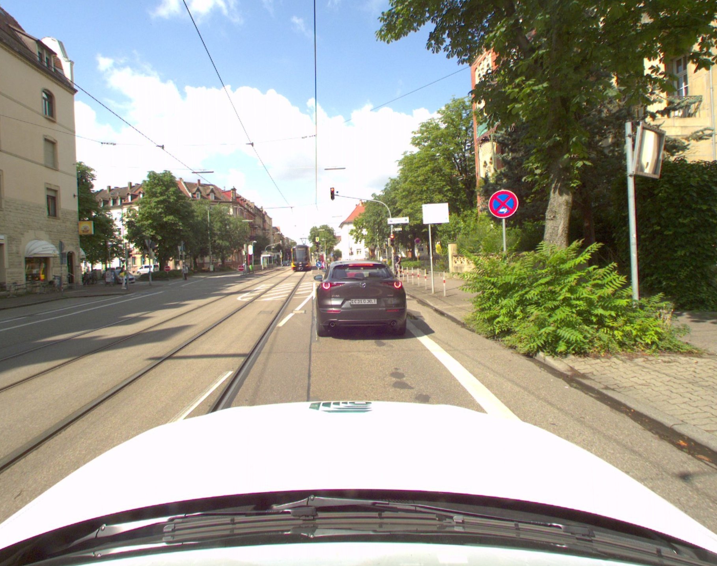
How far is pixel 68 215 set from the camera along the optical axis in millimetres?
27013

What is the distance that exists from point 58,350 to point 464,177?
32493 mm

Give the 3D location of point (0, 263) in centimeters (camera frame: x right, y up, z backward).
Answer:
(-2098, 116, -2107)

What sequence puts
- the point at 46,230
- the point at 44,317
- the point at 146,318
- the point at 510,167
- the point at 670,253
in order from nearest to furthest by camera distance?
the point at 670,253
the point at 146,318
the point at 510,167
the point at 44,317
the point at 46,230

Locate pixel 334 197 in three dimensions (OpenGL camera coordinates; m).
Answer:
(-1.77, 5.98, -26.37)

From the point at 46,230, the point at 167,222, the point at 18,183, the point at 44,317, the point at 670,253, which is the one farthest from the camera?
the point at 167,222

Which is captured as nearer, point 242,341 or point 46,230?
point 242,341

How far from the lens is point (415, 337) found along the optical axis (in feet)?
25.4

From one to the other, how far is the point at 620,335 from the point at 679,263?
396 cm

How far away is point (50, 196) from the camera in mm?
25279

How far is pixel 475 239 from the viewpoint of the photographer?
63.0ft

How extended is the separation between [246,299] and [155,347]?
837 centimetres

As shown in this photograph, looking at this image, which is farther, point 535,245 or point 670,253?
point 670,253

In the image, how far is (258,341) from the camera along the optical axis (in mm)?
7227

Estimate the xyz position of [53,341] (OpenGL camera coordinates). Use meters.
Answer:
(-6.60, -1.25, -7.94)

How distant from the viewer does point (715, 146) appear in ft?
44.3

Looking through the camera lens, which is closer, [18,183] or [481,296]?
[481,296]

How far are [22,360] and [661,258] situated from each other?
497 inches

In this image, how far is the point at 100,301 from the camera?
19.7 m

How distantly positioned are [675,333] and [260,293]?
51.1ft

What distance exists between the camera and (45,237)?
24573 mm

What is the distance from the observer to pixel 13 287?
21.7m

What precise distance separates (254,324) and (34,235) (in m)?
23.9
